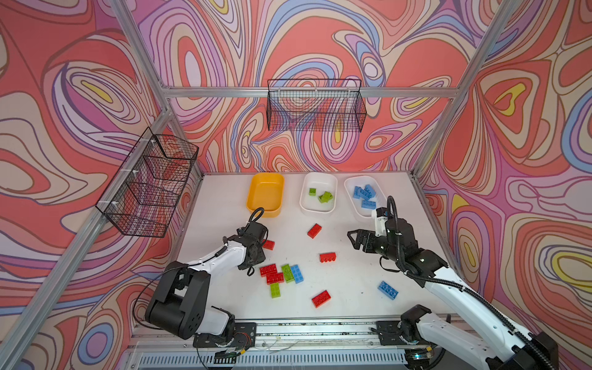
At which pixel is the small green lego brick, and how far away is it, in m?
(327, 196), 1.089 m
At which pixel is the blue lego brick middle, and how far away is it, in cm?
(367, 204), 108.5 cm
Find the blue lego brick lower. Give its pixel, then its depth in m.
(367, 194), 1.116 m
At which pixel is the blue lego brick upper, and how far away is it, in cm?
(358, 192), 111.4 cm
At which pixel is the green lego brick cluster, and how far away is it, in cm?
(288, 275), 86.2 cm
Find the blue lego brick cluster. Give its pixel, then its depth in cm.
(296, 270), 87.5 cm
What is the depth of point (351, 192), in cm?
114.9
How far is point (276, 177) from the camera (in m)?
1.15
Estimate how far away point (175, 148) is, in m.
1.00
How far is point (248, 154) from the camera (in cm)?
119.8
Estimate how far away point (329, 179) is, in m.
1.14
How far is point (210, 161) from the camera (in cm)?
122.7
